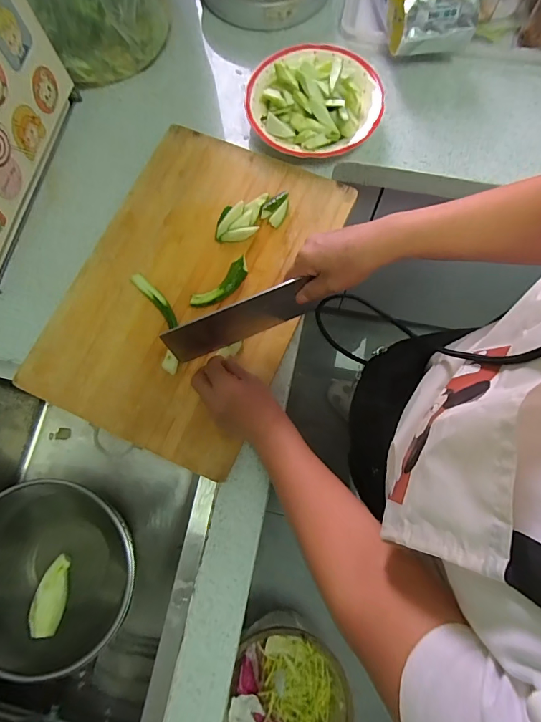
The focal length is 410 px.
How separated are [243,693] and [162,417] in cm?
81.3

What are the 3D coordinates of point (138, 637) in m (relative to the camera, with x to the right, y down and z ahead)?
(-0.251, 0.525, 0.782)

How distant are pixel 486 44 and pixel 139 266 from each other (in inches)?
26.49

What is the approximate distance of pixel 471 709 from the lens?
0.182 m

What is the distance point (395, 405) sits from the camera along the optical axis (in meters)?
0.450

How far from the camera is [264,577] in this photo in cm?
119.5

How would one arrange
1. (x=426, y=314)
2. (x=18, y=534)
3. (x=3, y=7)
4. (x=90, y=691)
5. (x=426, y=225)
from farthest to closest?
(x=426, y=314) > (x=90, y=691) > (x=18, y=534) > (x=3, y=7) > (x=426, y=225)

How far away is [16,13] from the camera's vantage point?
0.504 metres

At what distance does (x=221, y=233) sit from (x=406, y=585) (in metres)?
0.471

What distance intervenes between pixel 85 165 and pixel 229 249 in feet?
0.945

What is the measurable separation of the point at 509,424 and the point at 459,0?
0.691m

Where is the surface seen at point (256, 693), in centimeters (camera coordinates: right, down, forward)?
(-3.2, 76.4, 94.9)

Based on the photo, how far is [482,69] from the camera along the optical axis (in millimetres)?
672

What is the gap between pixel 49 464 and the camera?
72.1 cm

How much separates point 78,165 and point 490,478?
0.711 m

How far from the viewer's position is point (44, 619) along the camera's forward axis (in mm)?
590

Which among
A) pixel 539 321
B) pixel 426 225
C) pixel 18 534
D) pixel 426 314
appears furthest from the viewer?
pixel 426 314

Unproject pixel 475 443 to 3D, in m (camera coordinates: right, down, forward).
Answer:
(0.110, 0.044, 0.220)

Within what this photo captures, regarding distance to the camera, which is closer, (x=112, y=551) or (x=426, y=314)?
(x=112, y=551)

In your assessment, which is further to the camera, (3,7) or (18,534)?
(18,534)

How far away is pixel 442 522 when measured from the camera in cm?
23.0

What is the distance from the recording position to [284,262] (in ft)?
1.871

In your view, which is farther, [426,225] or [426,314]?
[426,314]
